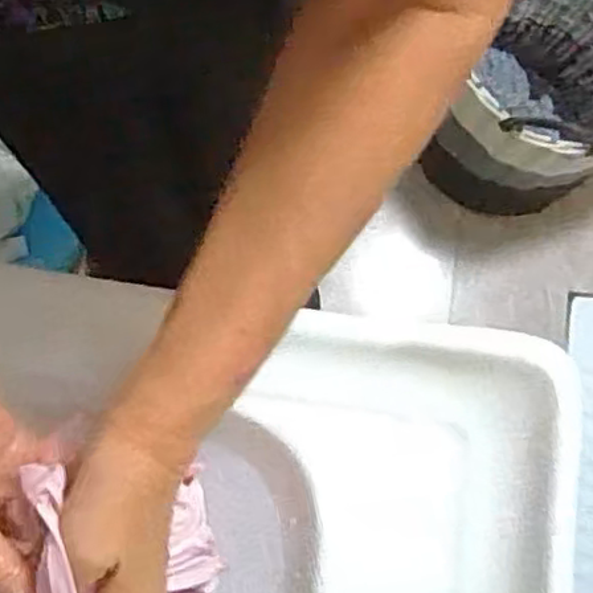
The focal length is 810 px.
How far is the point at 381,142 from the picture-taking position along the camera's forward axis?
0.334 meters

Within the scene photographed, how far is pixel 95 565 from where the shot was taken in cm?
34.1

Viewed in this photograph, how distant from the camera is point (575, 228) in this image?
4.740ft

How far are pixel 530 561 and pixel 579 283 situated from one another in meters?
1.021

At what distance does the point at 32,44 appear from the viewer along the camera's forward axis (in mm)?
773

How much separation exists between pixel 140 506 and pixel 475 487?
9.70 inches

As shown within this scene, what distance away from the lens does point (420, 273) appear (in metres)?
1.494

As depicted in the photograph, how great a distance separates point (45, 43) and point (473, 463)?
56.1cm

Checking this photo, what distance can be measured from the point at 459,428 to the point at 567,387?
0.071 meters

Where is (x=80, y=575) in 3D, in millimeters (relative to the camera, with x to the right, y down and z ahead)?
(-90, 114, 338)

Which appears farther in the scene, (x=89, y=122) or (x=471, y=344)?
(x=89, y=122)

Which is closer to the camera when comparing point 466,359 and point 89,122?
point 466,359

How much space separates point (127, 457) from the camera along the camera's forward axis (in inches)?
13.95

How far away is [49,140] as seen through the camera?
2.653ft

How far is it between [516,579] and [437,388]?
118 millimetres

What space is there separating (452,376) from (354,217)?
0.712 feet

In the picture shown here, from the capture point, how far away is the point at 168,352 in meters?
0.363

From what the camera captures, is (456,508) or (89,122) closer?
(456,508)

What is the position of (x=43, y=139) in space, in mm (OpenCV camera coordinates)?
(-260, -161, 807)

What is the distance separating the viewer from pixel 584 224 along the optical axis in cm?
144.0

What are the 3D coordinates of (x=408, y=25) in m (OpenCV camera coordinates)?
(0.044, -0.108, 0.322)
